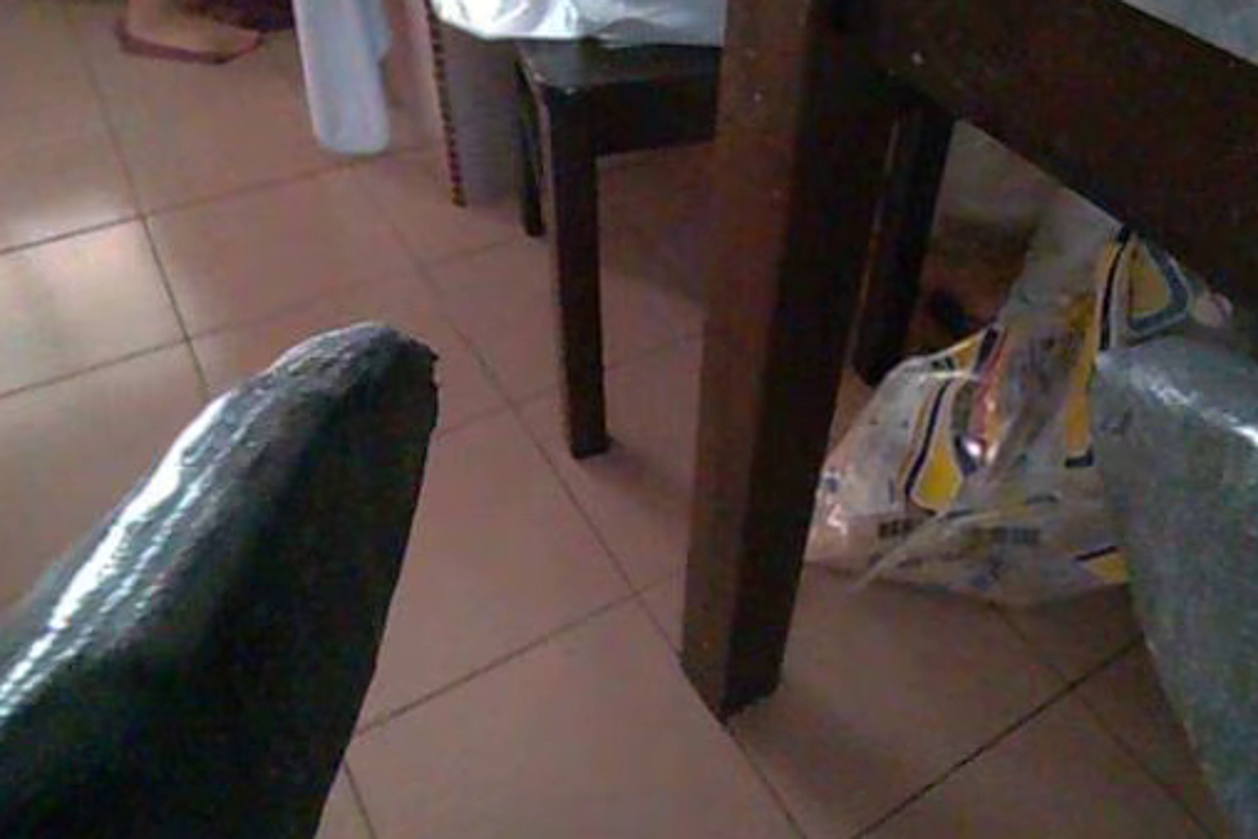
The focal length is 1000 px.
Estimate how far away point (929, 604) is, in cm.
93.7
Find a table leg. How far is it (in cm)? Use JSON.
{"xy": [802, 110], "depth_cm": 43.9}
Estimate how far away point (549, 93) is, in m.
0.774
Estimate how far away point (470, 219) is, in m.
1.326
